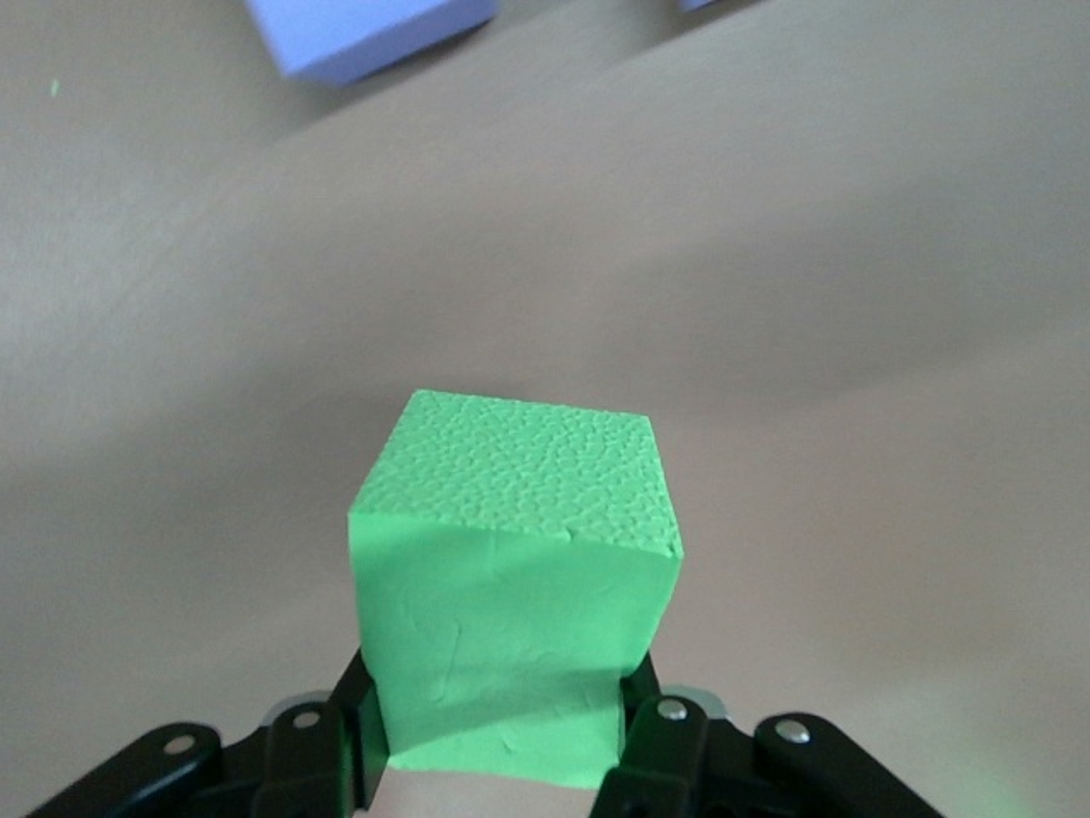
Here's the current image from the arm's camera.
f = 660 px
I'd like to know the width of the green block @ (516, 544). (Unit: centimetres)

5.5

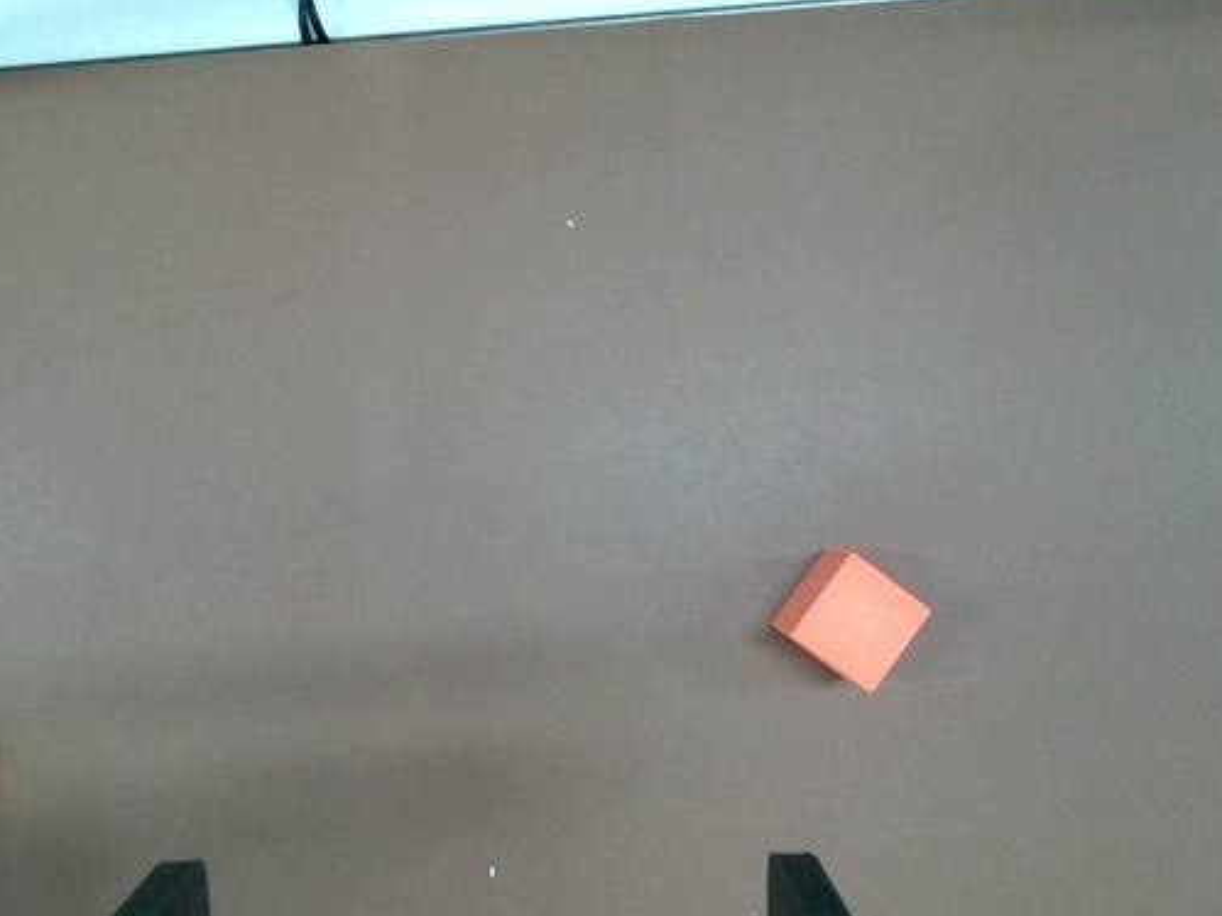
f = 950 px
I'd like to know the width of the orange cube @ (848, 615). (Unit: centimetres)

7.0

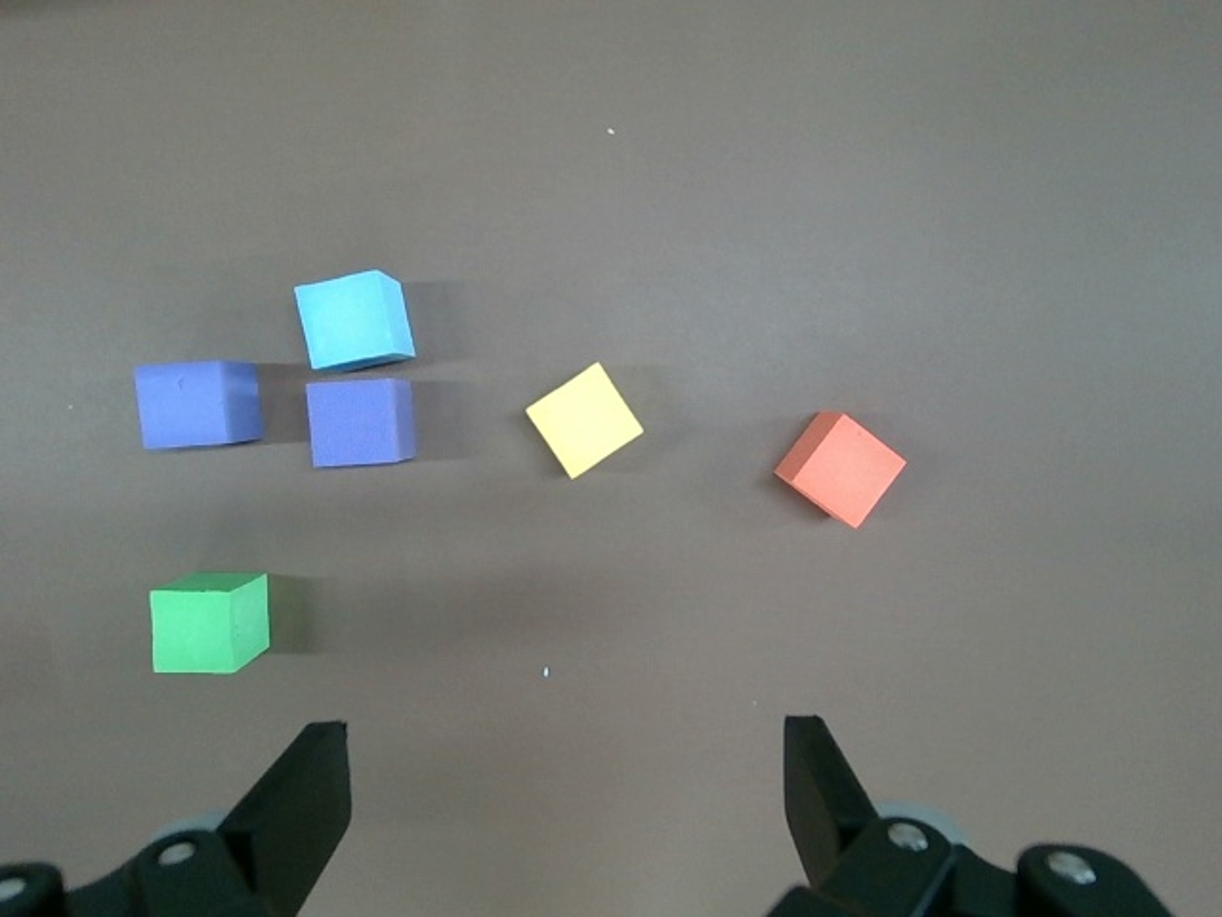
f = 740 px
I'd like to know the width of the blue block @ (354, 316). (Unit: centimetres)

7.2

